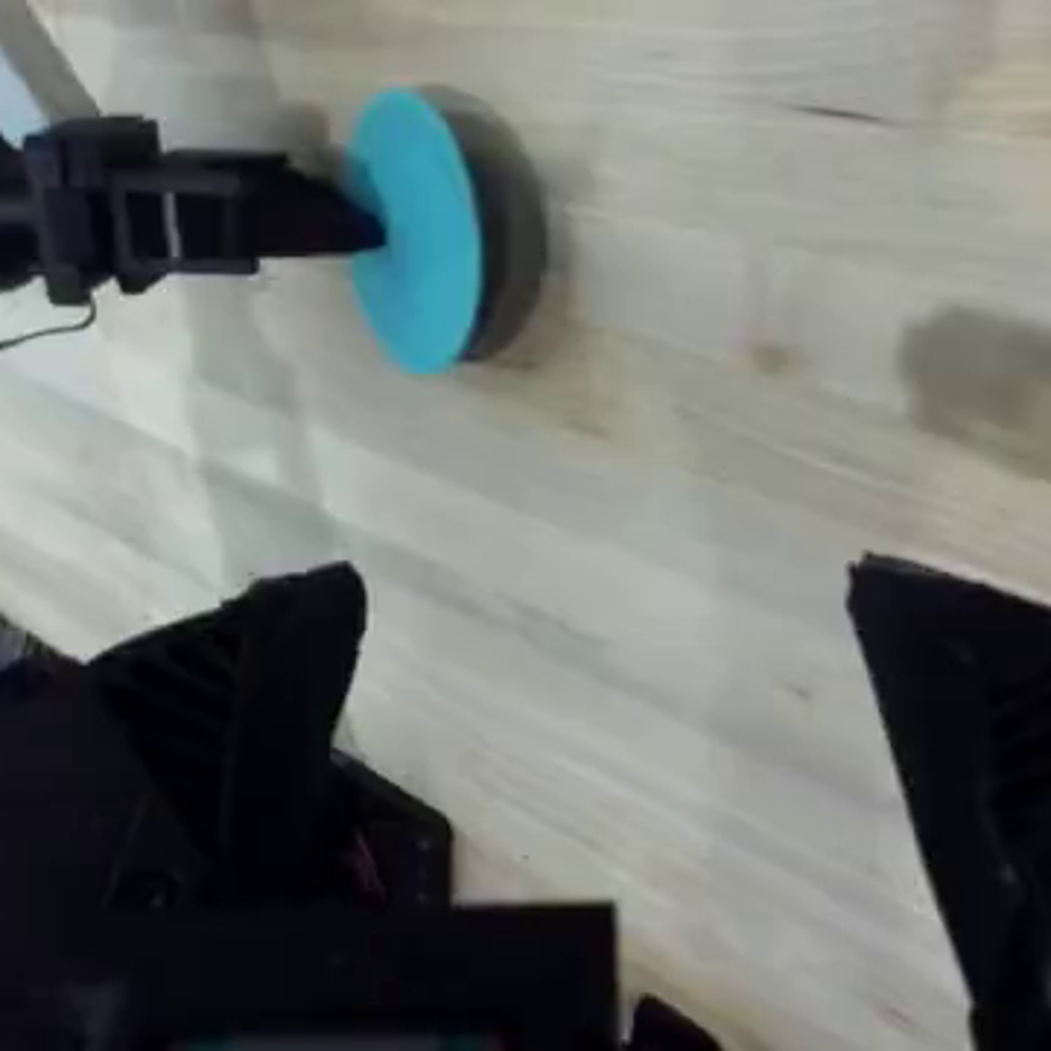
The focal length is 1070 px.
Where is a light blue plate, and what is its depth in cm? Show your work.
Pixel: (407, 176)
Edges: (400, 90), (428, 372)
Span in pixels = sqrt((428 - 400)^2 + (372 - 90)^2) = 283 px
Real span ≈ 11.3 cm
Depth = focal length * real span / span in pixels = 1070 * 11.3 / 283 = 42.7 cm
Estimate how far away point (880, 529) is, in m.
0.377
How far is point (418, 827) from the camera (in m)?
0.580
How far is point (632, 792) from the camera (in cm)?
48.9
